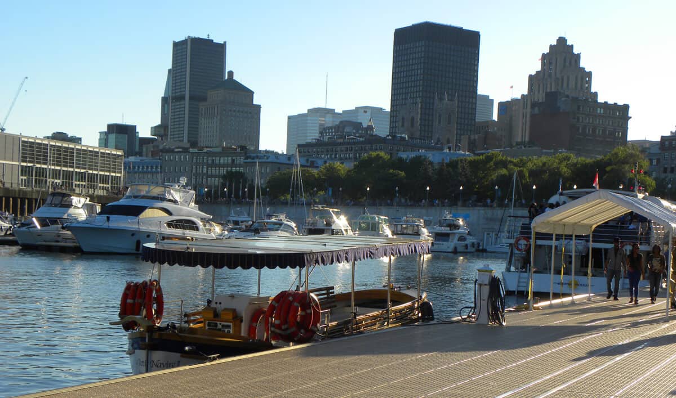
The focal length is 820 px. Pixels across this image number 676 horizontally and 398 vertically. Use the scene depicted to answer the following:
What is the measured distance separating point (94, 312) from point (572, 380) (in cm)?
2269

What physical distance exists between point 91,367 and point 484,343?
1069 cm

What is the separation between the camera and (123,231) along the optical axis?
6384cm

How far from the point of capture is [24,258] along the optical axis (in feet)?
194

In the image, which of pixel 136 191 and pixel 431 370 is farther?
pixel 136 191

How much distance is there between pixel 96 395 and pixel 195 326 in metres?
6.04

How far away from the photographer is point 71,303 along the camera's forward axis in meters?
34.5

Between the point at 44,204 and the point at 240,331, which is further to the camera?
the point at 44,204

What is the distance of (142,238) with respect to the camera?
211ft

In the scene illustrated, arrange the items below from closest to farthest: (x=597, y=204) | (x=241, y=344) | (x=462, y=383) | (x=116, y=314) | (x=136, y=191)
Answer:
(x=462, y=383) → (x=241, y=344) → (x=597, y=204) → (x=116, y=314) → (x=136, y=191)

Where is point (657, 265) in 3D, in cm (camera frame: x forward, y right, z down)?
(2488, 967, 201)

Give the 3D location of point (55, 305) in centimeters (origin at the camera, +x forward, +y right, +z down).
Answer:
(3369, -1159, 437)

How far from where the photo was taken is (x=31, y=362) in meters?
22.2

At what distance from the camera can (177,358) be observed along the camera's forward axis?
1656 centimetres

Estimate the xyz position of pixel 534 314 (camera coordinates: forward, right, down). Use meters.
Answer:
(23.34, 5.58, 3.28)

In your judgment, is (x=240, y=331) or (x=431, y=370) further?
(x=240, y=331)

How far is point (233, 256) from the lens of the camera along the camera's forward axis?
637 inches

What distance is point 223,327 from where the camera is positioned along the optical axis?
693 inches

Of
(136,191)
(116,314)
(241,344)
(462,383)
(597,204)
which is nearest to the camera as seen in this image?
(462,383)

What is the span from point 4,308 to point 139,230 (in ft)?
105

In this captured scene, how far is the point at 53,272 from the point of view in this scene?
48.9 m

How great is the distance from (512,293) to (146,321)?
27605mm

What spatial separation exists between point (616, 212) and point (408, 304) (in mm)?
8200
